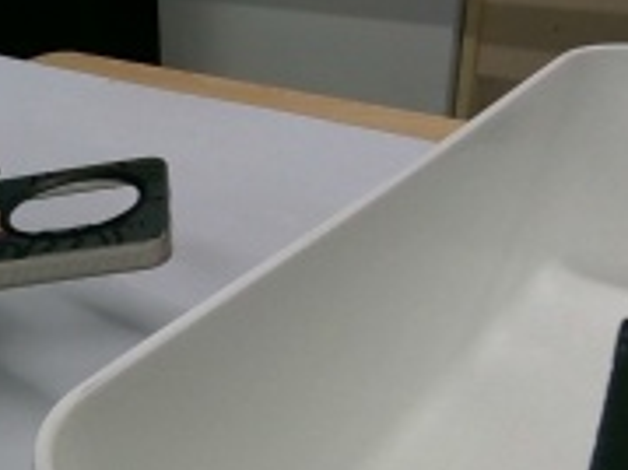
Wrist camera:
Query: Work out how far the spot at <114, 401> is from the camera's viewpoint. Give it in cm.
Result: Close to 13.6 cm.
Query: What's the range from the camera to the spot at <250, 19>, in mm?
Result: Its depth is about 1800 mm.
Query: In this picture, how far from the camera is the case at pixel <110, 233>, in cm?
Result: Somewhere near 25.1 cm.
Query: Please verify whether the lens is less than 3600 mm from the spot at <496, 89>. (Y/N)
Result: Y
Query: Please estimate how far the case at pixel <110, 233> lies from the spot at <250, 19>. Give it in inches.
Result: Around 64.1 in, point to point.
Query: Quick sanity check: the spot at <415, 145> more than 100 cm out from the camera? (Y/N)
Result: N
